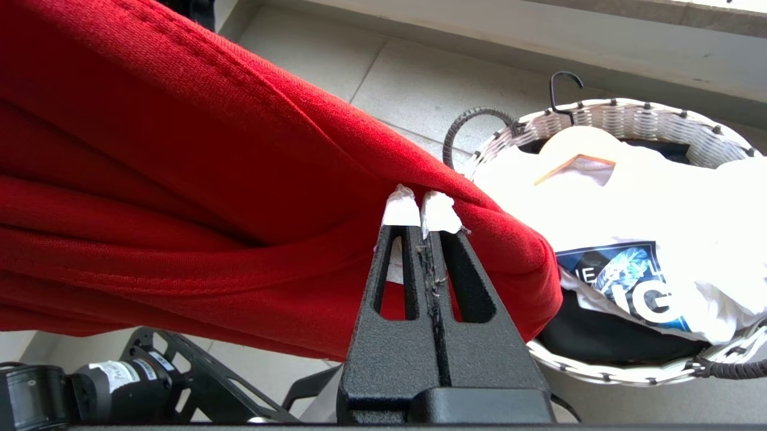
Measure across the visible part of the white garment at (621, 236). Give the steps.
Real span ≈ 20.6 cm
Endpoints: (607, 312), (639, 147)
Span in the image = √((639 − 607)² + (312 − 147)²) = 168 px
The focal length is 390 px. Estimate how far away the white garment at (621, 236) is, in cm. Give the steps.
Distance = focal length × real span / span in the image = 390 × 20.6 / 168 = 47.8 cm
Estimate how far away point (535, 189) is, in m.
0.52
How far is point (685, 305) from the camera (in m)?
0.41
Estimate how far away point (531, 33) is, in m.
0.81
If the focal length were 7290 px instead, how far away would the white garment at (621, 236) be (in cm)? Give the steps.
Distance = focal length × real span / span in the image = 7290 × 20.6 / 168 = 893.9 cm
